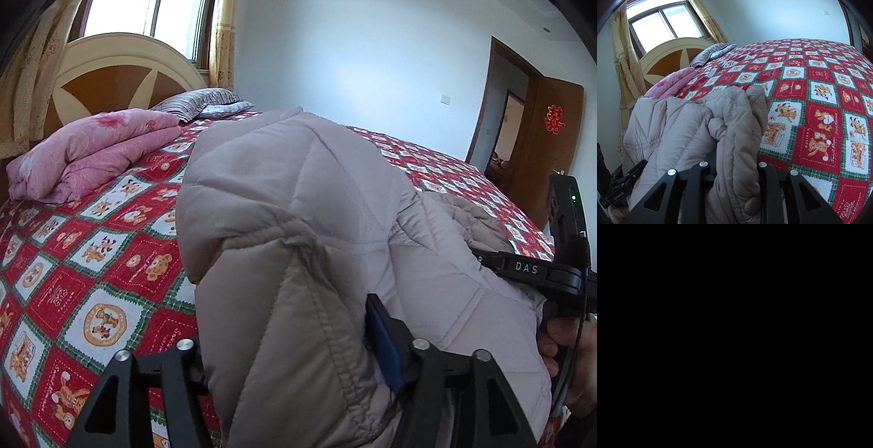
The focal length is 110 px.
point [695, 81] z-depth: 683 mm
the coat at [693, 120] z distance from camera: 143 mm
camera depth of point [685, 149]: 125 mm
